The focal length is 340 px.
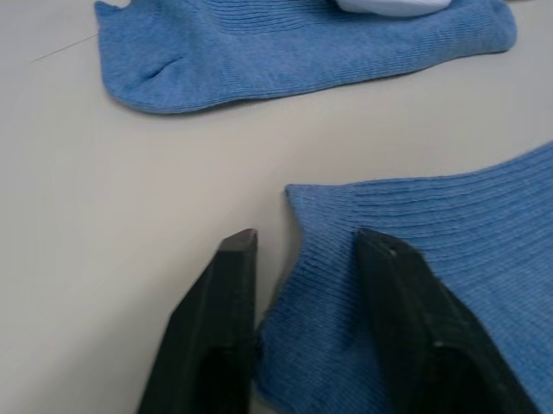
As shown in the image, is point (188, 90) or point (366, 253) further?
point (188, 90)

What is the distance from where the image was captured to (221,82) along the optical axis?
0.424ft

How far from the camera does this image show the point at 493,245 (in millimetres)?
101

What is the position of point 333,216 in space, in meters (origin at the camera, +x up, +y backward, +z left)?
(-0.003, -0.100, -0.017)

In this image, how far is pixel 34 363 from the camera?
0.259 ft

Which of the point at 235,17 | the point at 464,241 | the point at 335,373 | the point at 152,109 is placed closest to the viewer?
the point at 335,373

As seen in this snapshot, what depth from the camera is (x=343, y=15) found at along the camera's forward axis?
6.41 inches

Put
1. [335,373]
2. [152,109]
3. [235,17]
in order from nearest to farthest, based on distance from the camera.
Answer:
[335,373], [152,109], [235,17]

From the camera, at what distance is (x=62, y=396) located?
2.97 inches

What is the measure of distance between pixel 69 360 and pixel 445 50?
0.178 metres

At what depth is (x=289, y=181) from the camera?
0.113 meters

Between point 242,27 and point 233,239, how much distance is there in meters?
0.107

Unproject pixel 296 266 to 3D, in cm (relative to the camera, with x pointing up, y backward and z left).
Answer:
(-1.6, -9.0, -0.5)

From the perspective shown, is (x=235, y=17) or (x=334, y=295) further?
(x=235, y=17)

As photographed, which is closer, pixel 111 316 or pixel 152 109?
pixel 111 316

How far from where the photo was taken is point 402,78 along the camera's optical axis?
0.147m

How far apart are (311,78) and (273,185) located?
5.3 cm

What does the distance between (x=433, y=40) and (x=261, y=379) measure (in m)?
0.152

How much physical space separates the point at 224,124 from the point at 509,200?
100 millimetres

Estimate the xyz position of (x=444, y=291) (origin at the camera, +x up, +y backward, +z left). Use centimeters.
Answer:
(-1.7, -6.7, -3.3)

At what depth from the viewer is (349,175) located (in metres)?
0.115

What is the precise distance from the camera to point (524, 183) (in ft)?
0.371

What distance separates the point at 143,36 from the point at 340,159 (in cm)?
9.7
